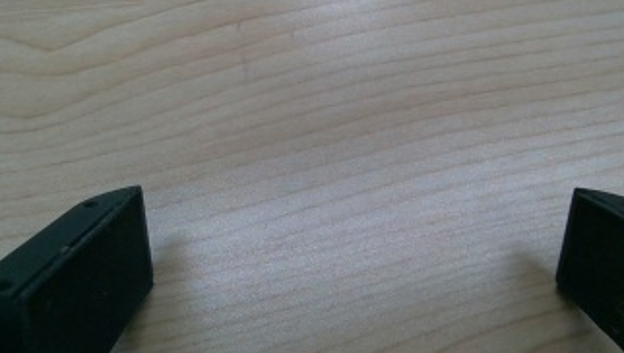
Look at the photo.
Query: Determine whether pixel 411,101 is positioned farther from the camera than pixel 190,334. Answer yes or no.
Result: Yes.
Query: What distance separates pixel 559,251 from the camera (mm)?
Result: 100
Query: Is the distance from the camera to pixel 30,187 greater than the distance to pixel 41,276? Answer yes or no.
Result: Yes.
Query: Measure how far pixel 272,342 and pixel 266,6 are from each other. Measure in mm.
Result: 101
